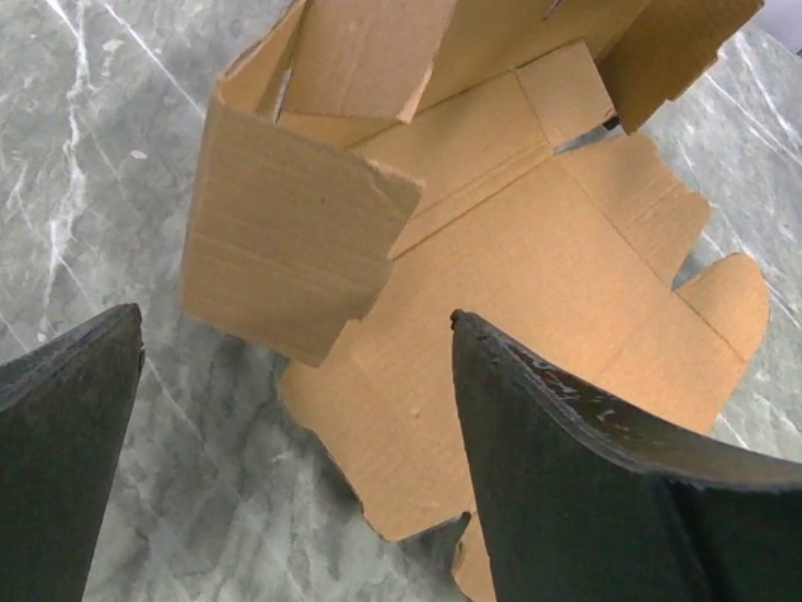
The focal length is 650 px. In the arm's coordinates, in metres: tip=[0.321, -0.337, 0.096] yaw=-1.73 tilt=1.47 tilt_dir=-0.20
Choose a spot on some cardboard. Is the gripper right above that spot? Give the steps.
Cardboard: pixel (391, 203)
Going straight down, the gripper lands at: (219, 421)
Offset right in the image ≈ 0.013 m
Offset up in the image ≈ 0.019 m
Image right, in the arm's axes = (cos(yaw), sin(yaw)) = (cos(-1.73), sin(-1.73)) = (-0.159, -0.987)
Image up, in the arm's axes = (-sin(yaw), cos(yaw)) = (0.987, -0.159)
Move = offset right × image right + offset up × image up = 0.013 × (-0.159, -0.987) + 0.019 × (0.987, -0.159) = (0.017, -0.016) m
New position = tip + move = (0.321, -0.337) + (0.017, -0.016) = (0.338, -0.353) m
Length of the move = √(0.017² + (-0.016)²) = 0.023 m
Lined up (within 0.02 m)? 0.023 ≥ 0.02, so no
